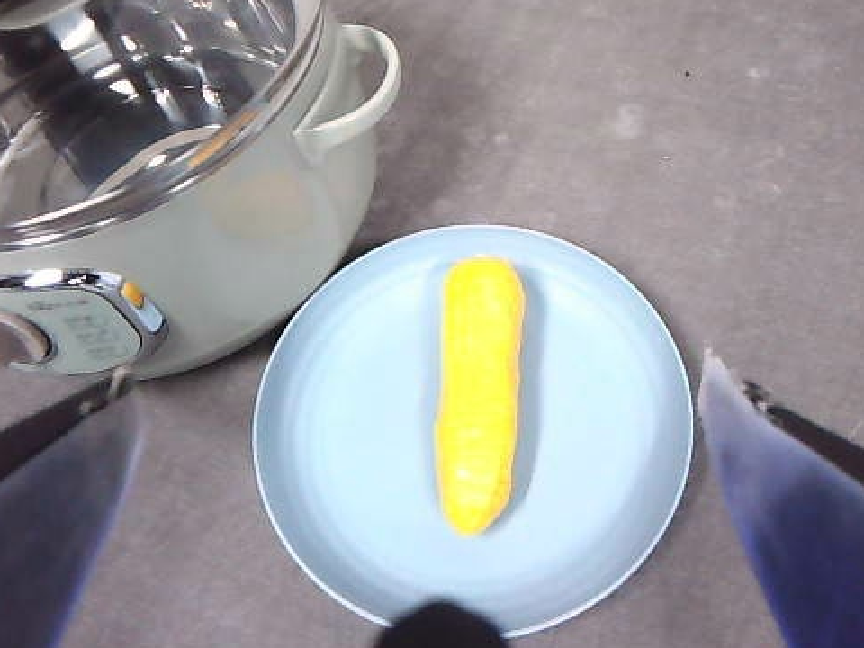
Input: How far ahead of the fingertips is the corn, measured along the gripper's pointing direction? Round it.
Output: 20 cm
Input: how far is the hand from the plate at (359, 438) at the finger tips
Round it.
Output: 27 cm
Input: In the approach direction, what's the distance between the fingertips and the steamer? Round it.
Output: 23 cm
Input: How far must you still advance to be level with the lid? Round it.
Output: 36 cm
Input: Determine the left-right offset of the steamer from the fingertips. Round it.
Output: 7 cm left
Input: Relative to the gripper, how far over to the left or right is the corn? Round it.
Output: 2 cm right
